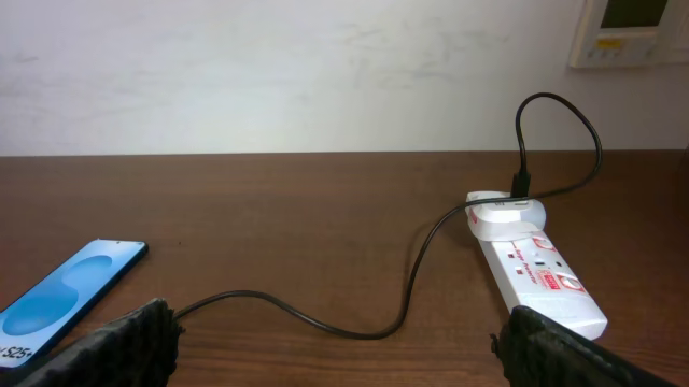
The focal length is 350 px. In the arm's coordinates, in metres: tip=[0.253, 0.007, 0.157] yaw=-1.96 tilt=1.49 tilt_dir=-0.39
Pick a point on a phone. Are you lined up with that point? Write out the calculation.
Phone: at (46, 312)
Going straight down, the gripper lands: below the image
Gap right in the image ~ -0.270 m
Gap up in the image ~ 0.150 m
Image right, in the arm's axes = (cos(yaw), sin(yaw)) = (cos(-1.96), sin(-1.96)) = (-0.379, -0.925)
Image up, in the arm's axes = (-sin(yaw), cos(yaw)) = (0.925, -0.379)
Move = gap right * image right + gap up * image up = -0.270 * (-0.379, -0.925) + 0.150 * (0.925, -0.379) = (0.241, 0.193) m
New position = tip + move = (0.253, 0.007) + (0.241, 0.193) = (0.494, 0.200) m
Distance to move = sqrt(0.241**2 + 0.193**2) = 0.309 m
Lined up (within 0.02 m)? 0.309 >= 0.02, so no
